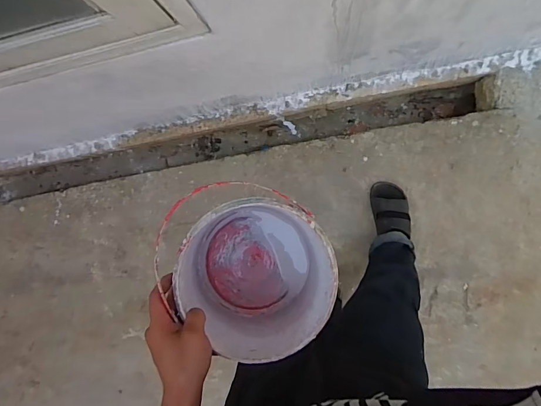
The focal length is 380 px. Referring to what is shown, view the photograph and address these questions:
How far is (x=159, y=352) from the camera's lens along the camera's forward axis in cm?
40.1

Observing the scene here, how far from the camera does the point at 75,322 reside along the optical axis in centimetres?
146.0

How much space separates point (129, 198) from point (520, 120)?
1336mm

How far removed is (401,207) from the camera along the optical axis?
1.205 m

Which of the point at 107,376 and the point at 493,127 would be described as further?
the point at 107,376

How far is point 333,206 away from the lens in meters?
1.260

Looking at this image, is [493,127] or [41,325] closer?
[493,127]

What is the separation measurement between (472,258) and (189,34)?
108.9 cm

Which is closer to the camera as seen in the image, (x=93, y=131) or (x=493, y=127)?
(x=493, y=127)

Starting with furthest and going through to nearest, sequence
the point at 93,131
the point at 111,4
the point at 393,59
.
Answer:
1. the point at 93,131
2. the point at 393,59
3. the point at 111,4

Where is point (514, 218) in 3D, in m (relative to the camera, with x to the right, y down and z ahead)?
(0.779, 0.050, 1.221)

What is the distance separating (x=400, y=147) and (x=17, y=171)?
4.797 ft

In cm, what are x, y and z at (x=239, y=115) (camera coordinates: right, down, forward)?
(-10.7, -30.5, 132.7)

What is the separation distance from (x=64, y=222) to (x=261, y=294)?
3.764ft

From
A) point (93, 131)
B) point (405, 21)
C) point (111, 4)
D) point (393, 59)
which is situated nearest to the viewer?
point (111, 4)

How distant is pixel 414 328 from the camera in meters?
0.756

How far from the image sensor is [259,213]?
0.624 meters

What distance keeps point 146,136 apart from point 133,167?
0.733 ft

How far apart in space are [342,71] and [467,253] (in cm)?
70.9

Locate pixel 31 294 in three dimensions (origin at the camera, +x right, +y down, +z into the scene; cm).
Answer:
(-93.5, 35.9, 149.4)

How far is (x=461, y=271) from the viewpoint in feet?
4.110

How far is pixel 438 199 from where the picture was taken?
1247 mm

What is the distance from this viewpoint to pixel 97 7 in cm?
57.6
